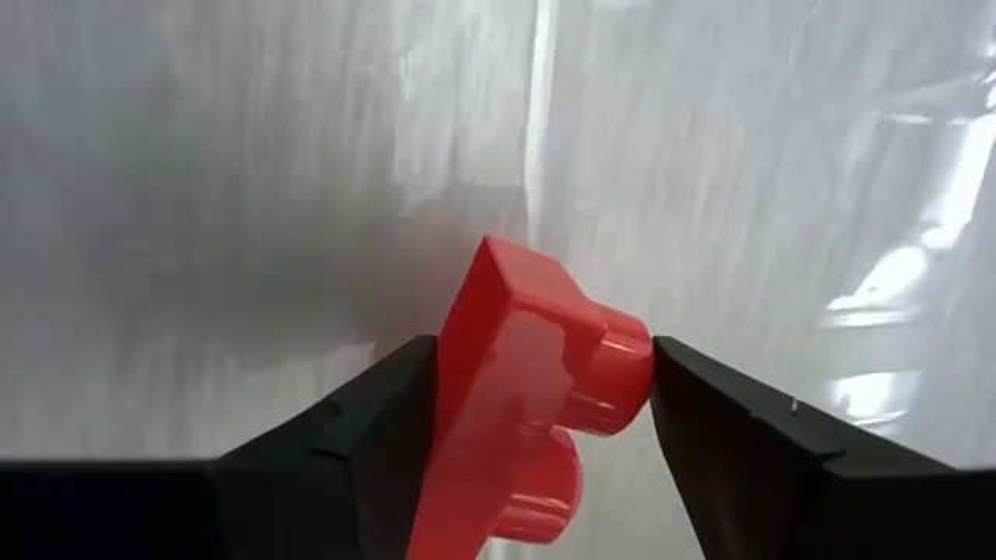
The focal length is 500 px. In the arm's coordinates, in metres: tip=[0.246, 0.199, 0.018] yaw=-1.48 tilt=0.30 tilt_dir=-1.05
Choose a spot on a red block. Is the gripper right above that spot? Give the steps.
Red block: at (529, 388)
Where the gripper would land: (546, 364)
Error right in the picture ≈ -0.010 m
Error up in the picture ≈ 0.005 m (measured in the arm's xy plane; from this camera angle, the point appears below the landing spot)
Picture right, in the arm's axes = (cos(yaw), sin(yaw)) = (cos(-1.48), sin(-1.48)) = (0.091, -0.996)
Picture up, in the arm's axes = (-sin(yaw), cos(yaw)) = (0.996, 0.091)
Move = error right * picture right + error up * picture up = -0.010 * (0.091, -0.996) + 0.005 * (0.996, 0.091) = (0.004, 0.010) m
Goal = tip + move = (0.246, 0.199) + (0.004, 0.010) = (0.250, 0.209) m
Distance to move = sqrt(0.004^2 + 0.010^2) = 0.011 m
Lined up (within 0.02 m)? 0.011 < 0.02, so yes
